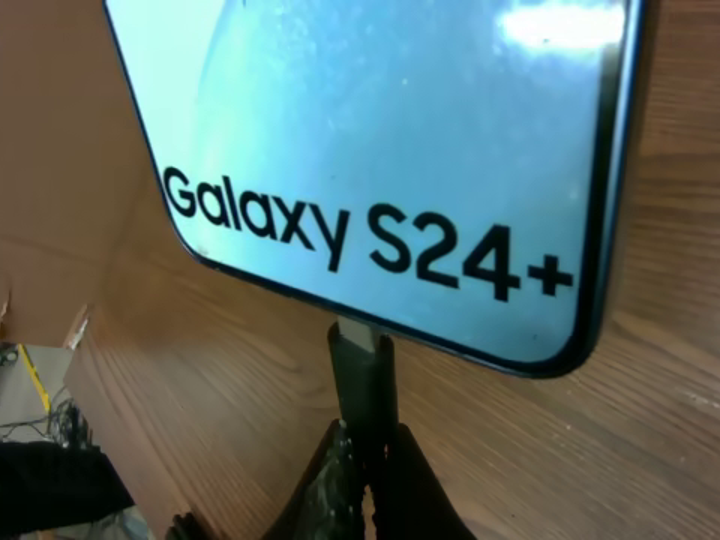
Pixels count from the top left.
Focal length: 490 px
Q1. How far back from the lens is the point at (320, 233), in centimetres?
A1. 6.4

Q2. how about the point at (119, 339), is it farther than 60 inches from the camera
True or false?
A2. false

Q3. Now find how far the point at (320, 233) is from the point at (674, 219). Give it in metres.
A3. 0.315

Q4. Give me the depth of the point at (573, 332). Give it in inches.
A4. 1.8

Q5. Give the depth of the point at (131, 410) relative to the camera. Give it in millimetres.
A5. 649

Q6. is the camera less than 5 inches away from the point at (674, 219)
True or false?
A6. false

